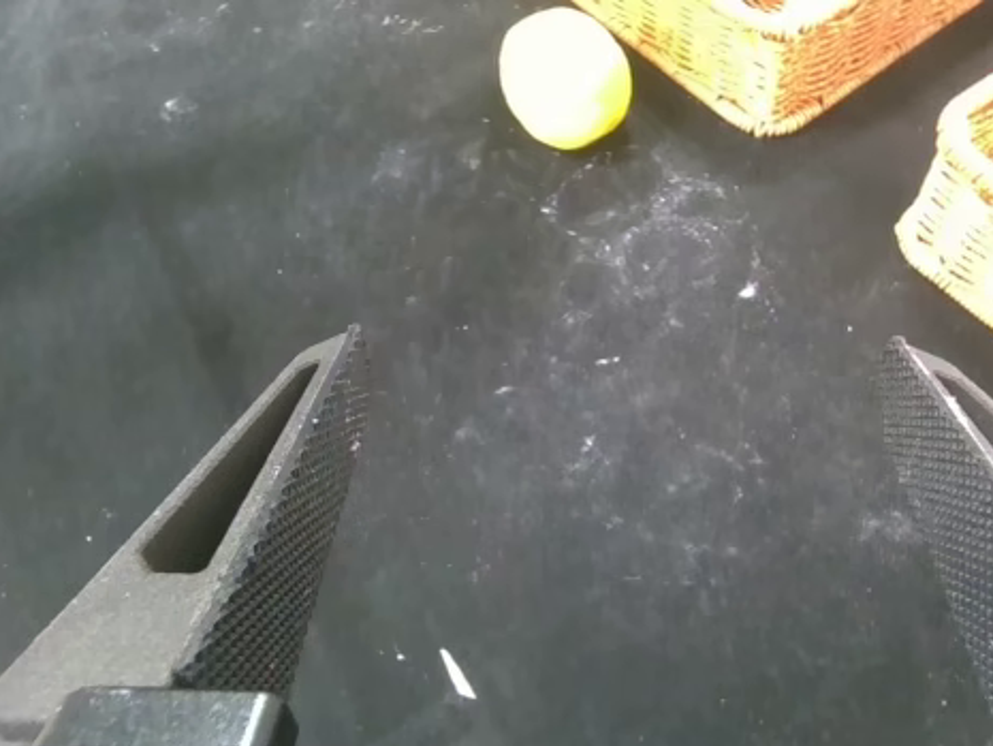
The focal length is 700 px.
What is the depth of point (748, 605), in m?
0.27
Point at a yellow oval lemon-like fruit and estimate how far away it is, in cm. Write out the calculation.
Position in the image: (562, 60)
Opposite edges: (509, 105), (619, 49)
Span in pixels = √((619 - 509)² + (105 - 49)²) = 123 px
True span ≈ 6.4 cm
Depth = focal length · true span / span in pixels = 700 · 6.4 / 123 = 36.4 cm
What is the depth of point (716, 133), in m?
0.38
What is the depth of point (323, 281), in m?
0.38
